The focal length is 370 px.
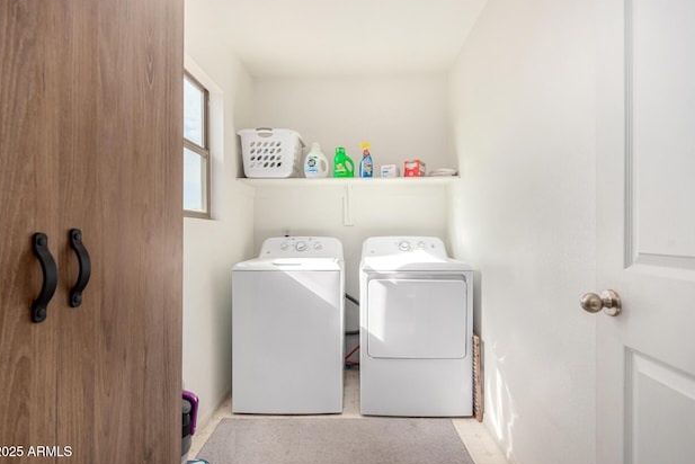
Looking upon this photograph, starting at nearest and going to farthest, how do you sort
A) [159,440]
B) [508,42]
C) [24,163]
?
[24,163] → [159,440] → [508,42]

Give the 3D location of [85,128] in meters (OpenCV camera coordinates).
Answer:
(-0.44, -0.17, 0.63)

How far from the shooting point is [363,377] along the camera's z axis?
2.25 metres

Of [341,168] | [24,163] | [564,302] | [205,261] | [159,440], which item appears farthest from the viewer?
[341,168]

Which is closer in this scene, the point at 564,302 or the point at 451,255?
the point at 564,302

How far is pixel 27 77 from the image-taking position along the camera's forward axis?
21.0 inches

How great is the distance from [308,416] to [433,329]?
920 millimetres

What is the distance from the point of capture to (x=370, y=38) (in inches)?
97.5

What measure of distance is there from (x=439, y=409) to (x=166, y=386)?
5.81 feet

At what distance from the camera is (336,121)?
122 inches

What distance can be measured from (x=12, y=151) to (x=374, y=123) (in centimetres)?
278

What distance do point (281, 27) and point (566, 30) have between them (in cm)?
170

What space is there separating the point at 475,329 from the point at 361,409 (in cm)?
87

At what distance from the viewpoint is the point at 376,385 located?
2.24m

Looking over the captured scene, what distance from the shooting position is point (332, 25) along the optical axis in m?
2.31

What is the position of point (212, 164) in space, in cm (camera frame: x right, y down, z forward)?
(-87, -43, 241)

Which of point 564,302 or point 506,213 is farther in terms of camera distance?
point 506,213

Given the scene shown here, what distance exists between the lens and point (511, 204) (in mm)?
1717

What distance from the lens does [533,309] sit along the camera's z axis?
150 cm

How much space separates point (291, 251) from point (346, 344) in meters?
0.92

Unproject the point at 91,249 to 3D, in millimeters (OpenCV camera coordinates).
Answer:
(-441, 30, 649)

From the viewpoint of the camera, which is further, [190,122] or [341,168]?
[341,168]

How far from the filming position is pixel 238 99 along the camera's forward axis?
8.94 ft
